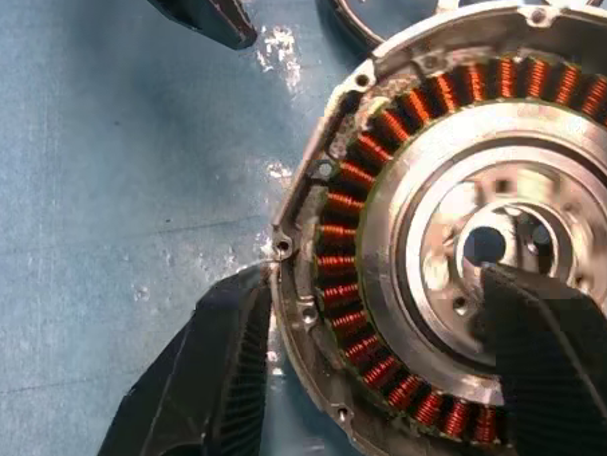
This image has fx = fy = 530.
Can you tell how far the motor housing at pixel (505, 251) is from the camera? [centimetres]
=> 11 centimetres
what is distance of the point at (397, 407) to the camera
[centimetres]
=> 11 centimetres
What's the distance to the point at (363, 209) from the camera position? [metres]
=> 0.11 metres
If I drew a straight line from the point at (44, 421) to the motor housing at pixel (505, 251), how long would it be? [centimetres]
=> 11 centimetres
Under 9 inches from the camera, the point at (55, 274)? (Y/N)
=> Y
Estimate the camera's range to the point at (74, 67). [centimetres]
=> 15 centimetres
